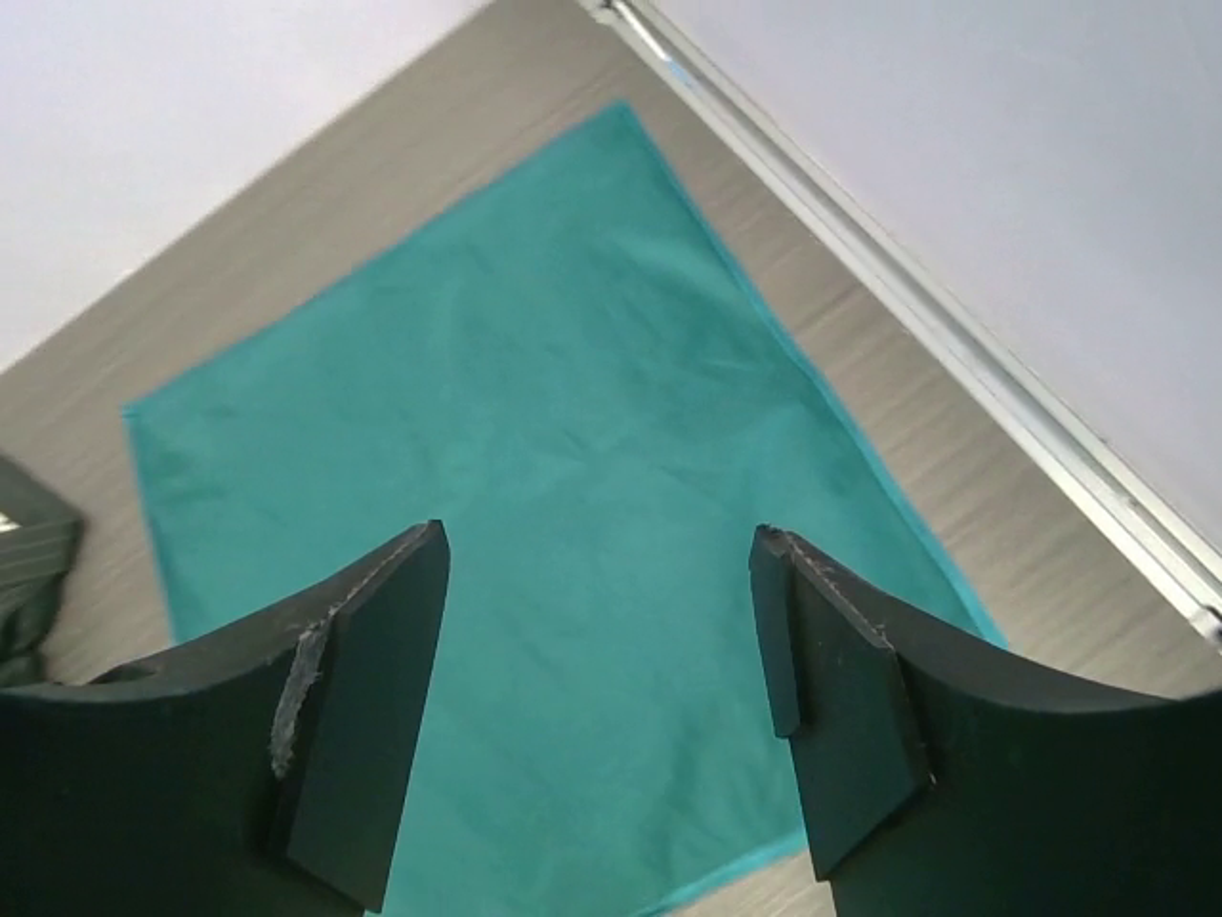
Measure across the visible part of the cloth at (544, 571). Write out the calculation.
Real size ≈ 47.0 cm
Edges: (343, 280), (749, 868)
Apparent size = √((749 - 343)² + (868 - 280)²) = 715 px
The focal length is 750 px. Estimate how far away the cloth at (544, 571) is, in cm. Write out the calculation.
Depth = focal length · real size / apparent size = 750 · 47.0 / 715 = 49.3 cm
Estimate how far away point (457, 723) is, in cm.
43.6
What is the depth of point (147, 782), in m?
0.056
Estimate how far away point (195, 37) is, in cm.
52.6
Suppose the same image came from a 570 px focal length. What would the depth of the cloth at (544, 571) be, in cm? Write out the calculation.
Depth = focal length · real size / apparent size = 570 · 47.0 / 715 = 37.5 cm
